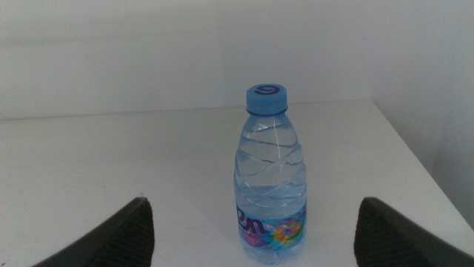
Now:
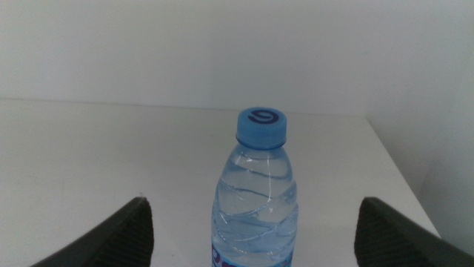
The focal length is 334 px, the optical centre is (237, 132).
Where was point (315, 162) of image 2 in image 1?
[325, 142]
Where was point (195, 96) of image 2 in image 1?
[210, 96]
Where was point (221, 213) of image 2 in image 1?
[241, 177]
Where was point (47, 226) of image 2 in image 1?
[96, 213]
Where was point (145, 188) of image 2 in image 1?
[174, 177]
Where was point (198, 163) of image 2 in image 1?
[218, 153]
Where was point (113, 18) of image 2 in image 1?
[131, 34]
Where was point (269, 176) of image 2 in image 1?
[276, 137]
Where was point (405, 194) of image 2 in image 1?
[410, 161]
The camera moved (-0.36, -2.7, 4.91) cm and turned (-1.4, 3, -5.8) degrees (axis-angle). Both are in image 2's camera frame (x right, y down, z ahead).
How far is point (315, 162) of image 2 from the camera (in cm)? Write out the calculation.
In image 1: (325, 142)
Lens distortion: small
Corrected for the turn = (325, 142) rotated by (1.4, -3, 5.8) degrees = (305, 142)
Disparity in y = 142 − 162 = -20 px
Pixels from centre = 142 − 132 = 10 px
Depth = (focal length × move down − pixels from centre × move ahead) / disparity = (334 × (-2.7) − 10 × 4.91) / (-20) = (-901.8 − 49.1) / (-20) = -950.9 / (-20) = 47.5 cm
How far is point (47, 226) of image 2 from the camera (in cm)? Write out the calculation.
In image 1: (96, 213)
Lens distortion: small
Corrected for the turn = (96, 213) rotated by (1.4, -3, 5.8) degrees = (68, 190)
Disparity in y = 190 − 226 = -36 px
Pixels from centre = 190 − 132 = 58 px
Depth = (focal length × move down − pixels from centre × move ahead) / disparity = (334 × (-2.7) − 58 × 4.91) / (-36) = (-901.8 − 284.78) / (-36) = -1186.58 / (-36) = 33.0 cm
